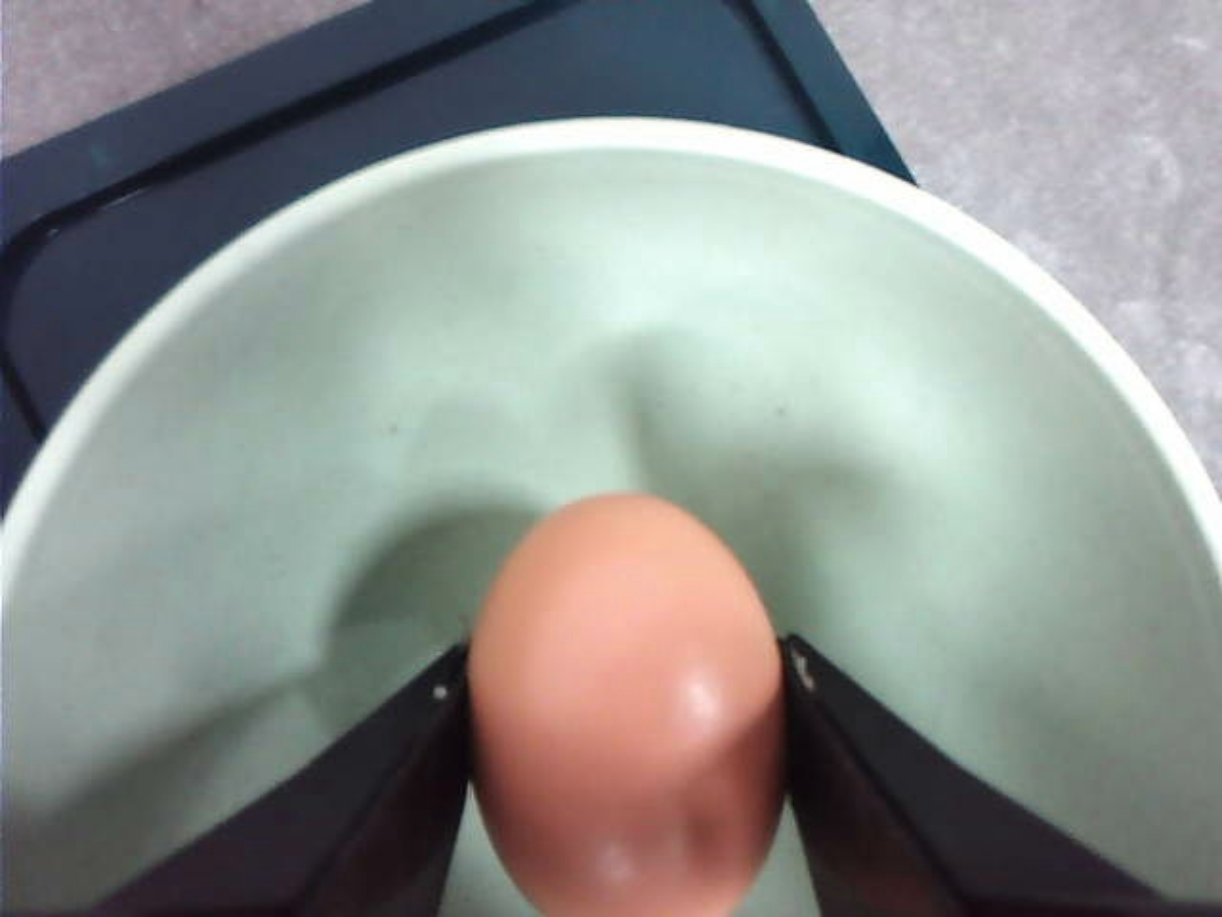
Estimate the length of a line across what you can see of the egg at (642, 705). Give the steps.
True size: about 3.9 cm
Edge pixels: (472, 705), (781, 705)
Size in pixels = 781 - 472 = 309 px
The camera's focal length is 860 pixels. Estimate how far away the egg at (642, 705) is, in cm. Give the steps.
Depth = focal length * true size / size in pixels = 860 * 3.9 / 309 = 10.9 cm
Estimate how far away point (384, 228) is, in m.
0.097
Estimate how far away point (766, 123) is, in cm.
16.5
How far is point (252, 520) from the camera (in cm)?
11.1
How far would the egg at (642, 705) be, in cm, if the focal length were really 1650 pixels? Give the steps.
Depth = focal length * true size / size in pixels = 1650 * 3.9 / 309 = 20.8 cm
